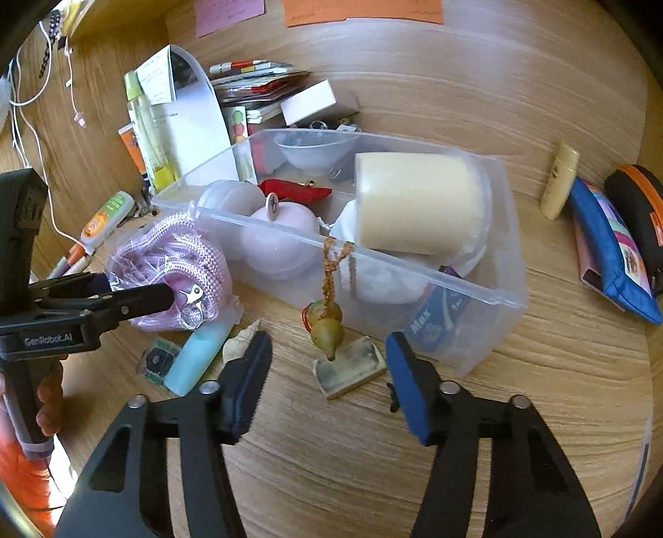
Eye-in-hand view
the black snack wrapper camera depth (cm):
no black snack wrapper in view
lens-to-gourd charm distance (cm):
12.5
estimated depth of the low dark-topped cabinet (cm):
not in frame
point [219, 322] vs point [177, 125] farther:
point [177, 125]
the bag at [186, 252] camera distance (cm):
13.9
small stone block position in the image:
[347, 368]
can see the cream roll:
yep
